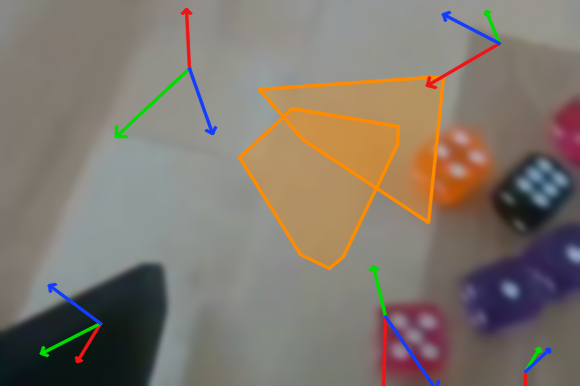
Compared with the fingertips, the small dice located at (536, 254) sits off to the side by three centimetres right.
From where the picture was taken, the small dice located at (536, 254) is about twelve centimetres away.
